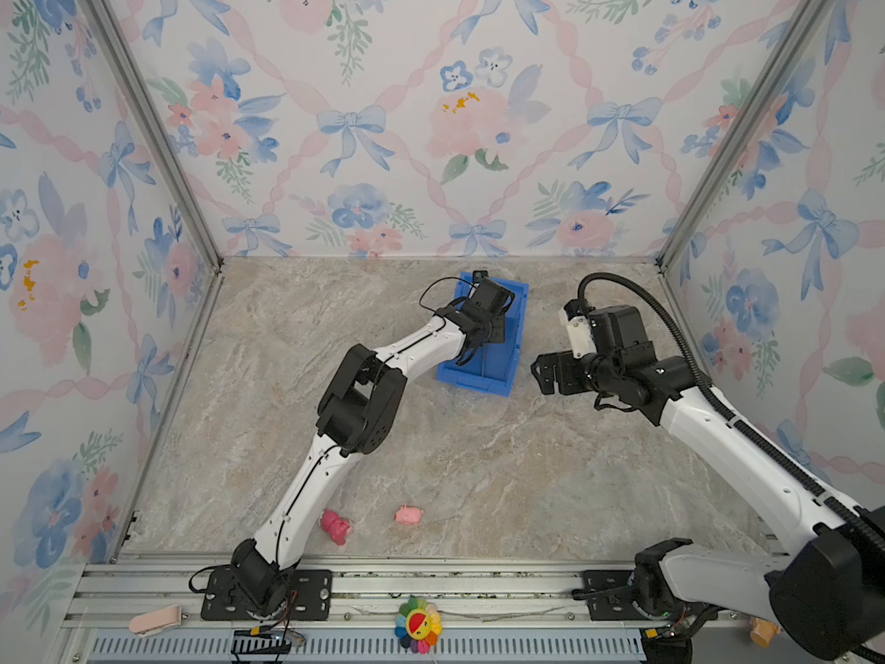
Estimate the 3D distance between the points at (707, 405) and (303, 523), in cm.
52.7
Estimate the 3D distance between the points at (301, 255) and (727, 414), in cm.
100.5
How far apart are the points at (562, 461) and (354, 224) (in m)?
0.721
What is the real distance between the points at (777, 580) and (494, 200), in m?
0.868
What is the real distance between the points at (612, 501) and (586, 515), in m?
0.057
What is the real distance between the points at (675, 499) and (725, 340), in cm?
39.4
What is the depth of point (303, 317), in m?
1.115
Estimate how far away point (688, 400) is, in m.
0.538
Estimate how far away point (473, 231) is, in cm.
120.2
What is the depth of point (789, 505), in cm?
43.7
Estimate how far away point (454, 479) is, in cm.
87.9
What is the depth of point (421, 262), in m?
1.224
